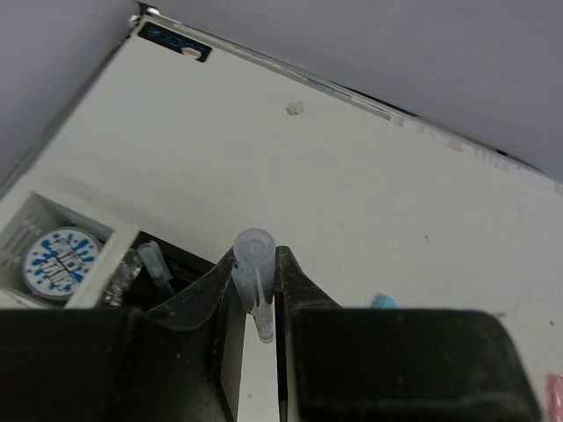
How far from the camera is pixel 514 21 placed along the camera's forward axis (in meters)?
0.399

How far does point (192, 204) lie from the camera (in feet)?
1.436

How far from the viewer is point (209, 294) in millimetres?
90

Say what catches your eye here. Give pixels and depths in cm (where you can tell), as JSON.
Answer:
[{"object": "clear cap", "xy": [252, 251]}, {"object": "blue-white roll", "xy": [61, 255], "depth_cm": 29.9}, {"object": "white tray", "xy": [98, 283], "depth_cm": 26.4}, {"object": "black slotted organizer", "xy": [180, 275], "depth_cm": 29.9}]

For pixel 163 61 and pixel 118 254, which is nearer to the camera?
pixel 118 254

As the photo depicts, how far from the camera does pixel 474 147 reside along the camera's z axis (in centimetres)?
56.9

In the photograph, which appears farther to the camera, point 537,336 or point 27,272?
point 537,336

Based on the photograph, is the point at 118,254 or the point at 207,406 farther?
the point at 118,254

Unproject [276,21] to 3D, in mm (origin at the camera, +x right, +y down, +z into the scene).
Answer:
(3, -284, 505)

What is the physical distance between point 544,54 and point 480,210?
8.46 inches

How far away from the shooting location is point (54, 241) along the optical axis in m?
0.301

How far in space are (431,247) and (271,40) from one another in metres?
0.394

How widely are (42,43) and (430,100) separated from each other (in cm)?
54.1

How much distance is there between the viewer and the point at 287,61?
1.841ft

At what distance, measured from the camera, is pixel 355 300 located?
1.417 ft

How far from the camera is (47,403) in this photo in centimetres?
2.9

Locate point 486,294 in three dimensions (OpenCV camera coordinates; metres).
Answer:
(0.290, 0.110, 0.468)

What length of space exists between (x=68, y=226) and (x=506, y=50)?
1.781 feet
